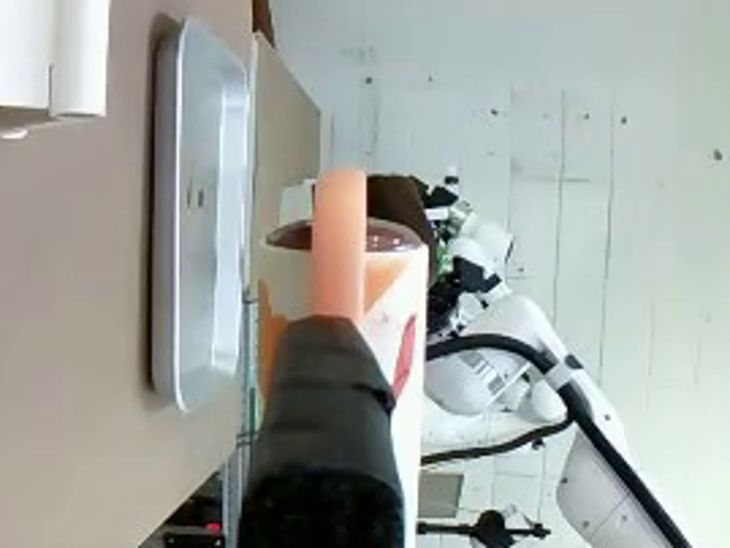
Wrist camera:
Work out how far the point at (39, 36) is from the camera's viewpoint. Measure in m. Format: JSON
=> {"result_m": 0.433}
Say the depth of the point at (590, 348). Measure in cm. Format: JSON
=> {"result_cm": 399.0}
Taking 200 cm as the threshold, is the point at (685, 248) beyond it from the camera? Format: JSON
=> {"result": true}
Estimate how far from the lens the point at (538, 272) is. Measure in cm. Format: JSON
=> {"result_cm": 401.3}
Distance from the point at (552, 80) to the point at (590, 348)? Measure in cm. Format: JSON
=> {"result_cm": 110.8}
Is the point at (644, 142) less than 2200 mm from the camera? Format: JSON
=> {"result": false}
